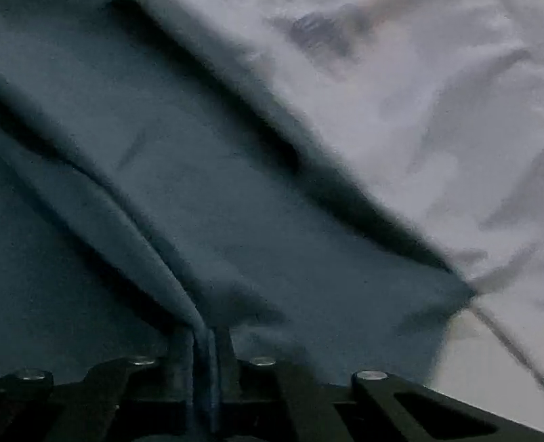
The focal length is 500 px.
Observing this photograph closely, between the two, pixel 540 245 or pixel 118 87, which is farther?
pixel 540 245

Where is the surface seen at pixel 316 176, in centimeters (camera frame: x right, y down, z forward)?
(2.7, -2.6, 30.2)

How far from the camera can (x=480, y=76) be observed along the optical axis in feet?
1.826

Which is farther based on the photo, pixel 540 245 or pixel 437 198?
pixel 540 245

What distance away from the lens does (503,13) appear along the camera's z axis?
639 mm

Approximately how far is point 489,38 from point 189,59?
45.6cm

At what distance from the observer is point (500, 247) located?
47.1cm

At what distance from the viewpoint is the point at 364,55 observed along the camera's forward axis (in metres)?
0.523

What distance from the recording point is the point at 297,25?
0.493 meters

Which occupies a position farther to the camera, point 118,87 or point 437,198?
point 437,198

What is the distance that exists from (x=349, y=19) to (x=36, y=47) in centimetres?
38.7

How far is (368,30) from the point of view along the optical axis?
1.753 ft

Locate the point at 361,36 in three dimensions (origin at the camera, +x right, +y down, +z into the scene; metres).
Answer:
(0.103, -0.201, 0.529)

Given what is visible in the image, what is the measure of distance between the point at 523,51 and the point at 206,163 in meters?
0.550

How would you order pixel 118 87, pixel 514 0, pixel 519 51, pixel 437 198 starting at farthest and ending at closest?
1. pixel 514 0
2. pixel 519 51
3. pixel 437 198
4. pixel 118 87

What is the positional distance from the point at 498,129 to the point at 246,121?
1.210 ft

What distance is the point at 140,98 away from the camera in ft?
0.836

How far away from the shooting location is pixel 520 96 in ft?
1.863

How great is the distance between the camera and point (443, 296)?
315 millimetres

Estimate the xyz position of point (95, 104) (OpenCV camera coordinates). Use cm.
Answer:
(-8.3, -5.6, 22.7)

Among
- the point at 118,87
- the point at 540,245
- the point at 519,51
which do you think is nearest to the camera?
the point at 118,87

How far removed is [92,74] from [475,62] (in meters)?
0.480

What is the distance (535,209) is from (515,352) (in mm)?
194
